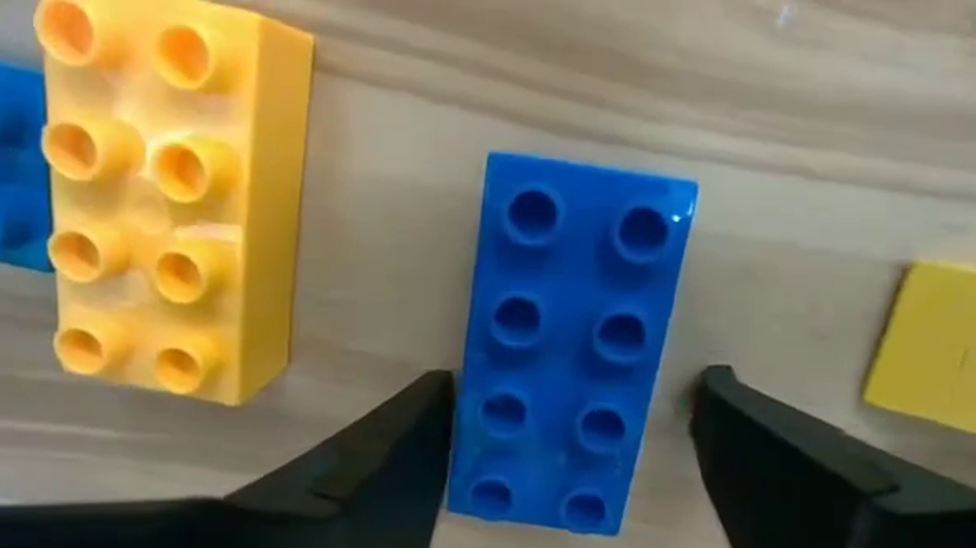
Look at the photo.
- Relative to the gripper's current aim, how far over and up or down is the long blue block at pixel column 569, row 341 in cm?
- 0.4 cm to the left, 1.9 cm up
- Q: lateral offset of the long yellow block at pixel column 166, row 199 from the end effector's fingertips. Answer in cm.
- 6.6 cm to the left
